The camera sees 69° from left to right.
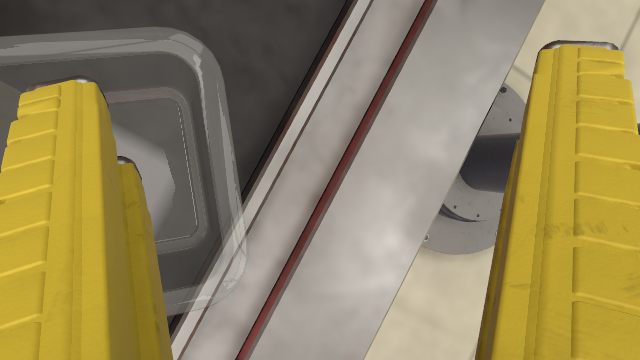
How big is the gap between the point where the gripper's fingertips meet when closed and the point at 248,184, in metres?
0.269

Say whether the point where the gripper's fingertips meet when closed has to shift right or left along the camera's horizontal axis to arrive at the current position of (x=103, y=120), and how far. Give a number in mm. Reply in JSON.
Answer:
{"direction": "left", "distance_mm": 56}

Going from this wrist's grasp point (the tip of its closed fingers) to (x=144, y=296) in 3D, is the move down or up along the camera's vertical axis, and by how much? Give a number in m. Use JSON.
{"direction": "down", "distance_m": 0.047}

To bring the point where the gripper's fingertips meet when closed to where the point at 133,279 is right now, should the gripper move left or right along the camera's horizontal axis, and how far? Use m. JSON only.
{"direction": "left", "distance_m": 0.046}

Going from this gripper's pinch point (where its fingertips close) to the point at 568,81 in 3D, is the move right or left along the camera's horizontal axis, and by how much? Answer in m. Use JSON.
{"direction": "right", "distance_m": 0.059}

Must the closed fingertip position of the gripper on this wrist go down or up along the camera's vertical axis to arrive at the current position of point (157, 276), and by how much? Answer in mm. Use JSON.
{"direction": "down", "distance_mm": 45}

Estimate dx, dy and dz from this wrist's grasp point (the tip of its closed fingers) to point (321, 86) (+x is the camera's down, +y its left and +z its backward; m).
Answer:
(-0.058, -0.002, -0.236)

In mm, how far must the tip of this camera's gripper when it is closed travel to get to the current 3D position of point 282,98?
260

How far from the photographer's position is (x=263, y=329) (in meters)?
0.394

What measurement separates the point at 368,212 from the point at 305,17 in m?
0.178

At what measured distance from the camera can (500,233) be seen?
11.7 cm

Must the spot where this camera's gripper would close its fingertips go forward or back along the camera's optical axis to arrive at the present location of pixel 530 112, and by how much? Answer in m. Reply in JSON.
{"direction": "back", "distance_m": 0.042}

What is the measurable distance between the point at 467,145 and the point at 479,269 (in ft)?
3.618

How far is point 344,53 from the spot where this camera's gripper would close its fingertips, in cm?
25.8

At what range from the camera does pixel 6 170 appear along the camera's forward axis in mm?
102

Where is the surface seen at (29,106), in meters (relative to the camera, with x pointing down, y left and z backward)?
(-0.019, 0.075, -0.121)

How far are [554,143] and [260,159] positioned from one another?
31.9 centimetres

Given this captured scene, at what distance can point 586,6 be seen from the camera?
1.482 m

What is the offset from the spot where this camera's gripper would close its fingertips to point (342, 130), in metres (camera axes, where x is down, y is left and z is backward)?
(-0.027, -0.021, -0.279)

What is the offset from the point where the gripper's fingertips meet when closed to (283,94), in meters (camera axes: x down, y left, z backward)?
(-0.055, 0.031, -0.253)
